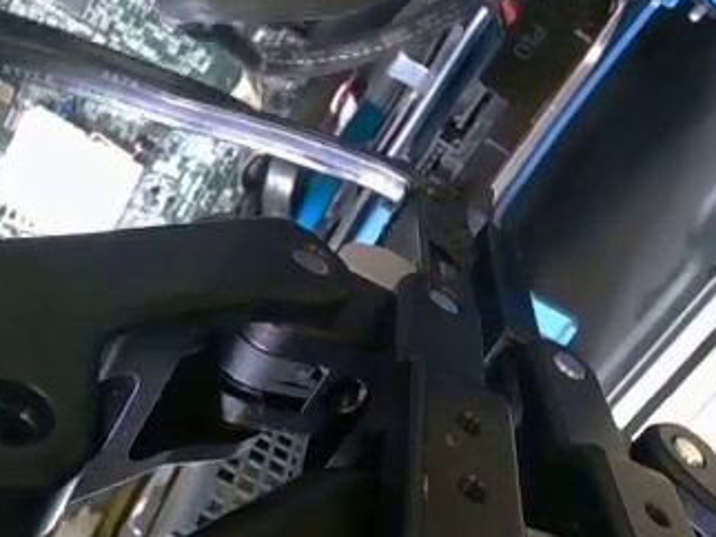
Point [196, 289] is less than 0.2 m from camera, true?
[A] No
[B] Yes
[B]
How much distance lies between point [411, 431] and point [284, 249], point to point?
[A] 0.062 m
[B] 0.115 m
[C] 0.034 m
[C]
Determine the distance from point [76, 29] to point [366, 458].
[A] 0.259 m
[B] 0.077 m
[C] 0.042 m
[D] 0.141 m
[A]
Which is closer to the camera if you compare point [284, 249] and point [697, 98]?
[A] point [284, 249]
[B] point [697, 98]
[A]
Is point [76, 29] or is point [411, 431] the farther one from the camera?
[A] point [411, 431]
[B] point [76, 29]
[B]
